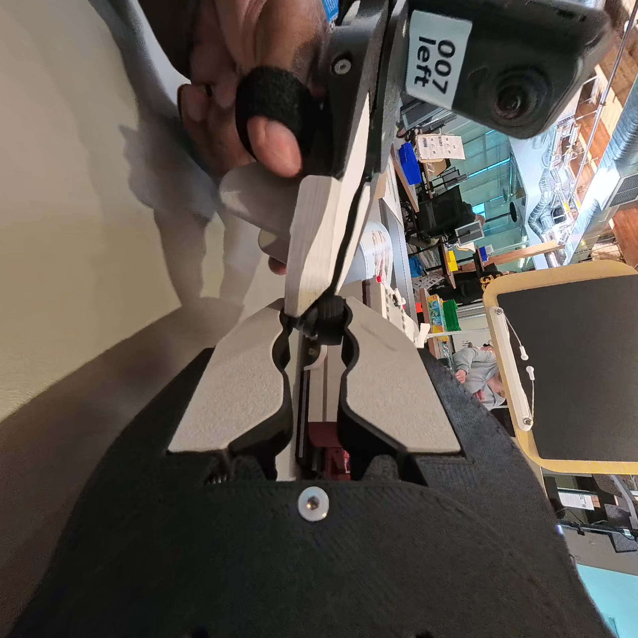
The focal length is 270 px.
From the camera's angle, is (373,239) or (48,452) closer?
(48,452)

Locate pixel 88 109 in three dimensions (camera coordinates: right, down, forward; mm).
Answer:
(-110, -100, 128)

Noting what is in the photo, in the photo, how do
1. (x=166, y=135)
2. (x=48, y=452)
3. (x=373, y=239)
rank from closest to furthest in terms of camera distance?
(x=48, y=452)
(x=166, y=135)
(x=373, y=239)

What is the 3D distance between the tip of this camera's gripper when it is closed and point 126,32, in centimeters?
18.9

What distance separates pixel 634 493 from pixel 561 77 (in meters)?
6.608

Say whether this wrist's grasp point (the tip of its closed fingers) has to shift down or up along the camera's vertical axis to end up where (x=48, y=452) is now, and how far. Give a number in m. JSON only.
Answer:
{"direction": "down", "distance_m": 0.056}

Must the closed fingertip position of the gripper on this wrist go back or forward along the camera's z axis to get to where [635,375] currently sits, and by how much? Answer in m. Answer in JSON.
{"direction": "forward", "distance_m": 0.278}

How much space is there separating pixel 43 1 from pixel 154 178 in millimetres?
79

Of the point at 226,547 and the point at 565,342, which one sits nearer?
the point at 226,547

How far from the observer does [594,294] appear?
1.530ft

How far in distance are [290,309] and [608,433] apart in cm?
57.3

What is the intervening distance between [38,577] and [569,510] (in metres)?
5.881

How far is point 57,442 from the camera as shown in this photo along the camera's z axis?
0.317 feet

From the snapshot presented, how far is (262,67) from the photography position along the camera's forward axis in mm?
100

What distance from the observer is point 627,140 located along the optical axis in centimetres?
277.2

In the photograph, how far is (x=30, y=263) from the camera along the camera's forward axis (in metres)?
0.100

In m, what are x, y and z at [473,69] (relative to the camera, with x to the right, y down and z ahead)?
(0.074, -0.120, 0.129)

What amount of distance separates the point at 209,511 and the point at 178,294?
124 mm

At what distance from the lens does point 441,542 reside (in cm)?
4.5

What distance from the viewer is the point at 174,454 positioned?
0.062 meters

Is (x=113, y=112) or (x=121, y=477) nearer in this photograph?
(x=121, y=477)

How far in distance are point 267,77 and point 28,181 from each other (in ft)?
0.331

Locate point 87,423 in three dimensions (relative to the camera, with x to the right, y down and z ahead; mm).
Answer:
(-90, 41, 105)

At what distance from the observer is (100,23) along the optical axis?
0.141 m

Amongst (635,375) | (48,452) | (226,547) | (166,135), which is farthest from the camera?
(635,375)

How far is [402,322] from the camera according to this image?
245 millimetres

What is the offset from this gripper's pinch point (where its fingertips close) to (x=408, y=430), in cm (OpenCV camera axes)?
(2.3, 3.7, -7.7)
